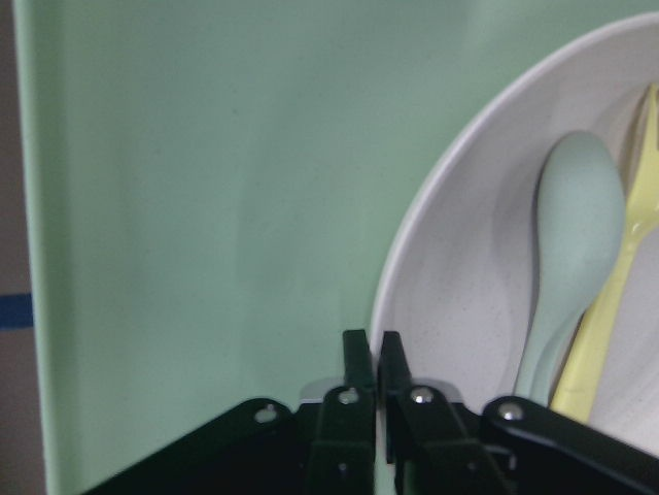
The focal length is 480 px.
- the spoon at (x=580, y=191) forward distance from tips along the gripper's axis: 1.2 cm
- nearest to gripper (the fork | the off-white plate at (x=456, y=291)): the off-white plate
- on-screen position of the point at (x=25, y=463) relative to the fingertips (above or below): below
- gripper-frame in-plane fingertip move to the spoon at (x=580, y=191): right: 6.8 cm, up: 5.5 cm
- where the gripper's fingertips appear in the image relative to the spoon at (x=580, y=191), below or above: below
